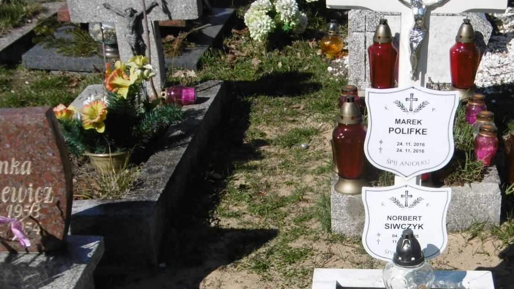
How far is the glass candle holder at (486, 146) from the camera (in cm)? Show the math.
Edges: (488, 121), (485, 165)
True span ≈ 15.2 cm
Apparent span = √((488 - 485)² + (165 - 121)²) = 44 px
Focal length ≈ 1040 px
Depth = focal length × true span / apparent span = 1040 × 15.2 / 44 = 359.3 cm
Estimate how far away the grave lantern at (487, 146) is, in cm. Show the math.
Edges: (489, 121), (486, 165)
True span ≈ 15.3 cm
Apparent span = √((489 - 486)² + (165 - 121)²) = 44 px
Depth = focal length × true span / apparent span = 1040 × 15.3 / 44 = 361.6 cm
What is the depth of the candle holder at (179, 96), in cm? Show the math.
Edges: (165, 95), (196, 95)
True span ≈ 11.6 cm
Apparent span = 196 - 165 = 31 px
Depth = focal length × true span / apparent span = 1040 × 11.6 / 31 = 389.2 cm
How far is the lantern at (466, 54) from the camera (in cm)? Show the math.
Edges: (469, 18), (457, 89)
True span ≈ 29.2 cm
Apparent span = √((469 - 457)² + (89 - 18)²) = 72 px
Depth = focal length × true span / apparent span = 1040 × 29.2 / 72 = 421.8 cm
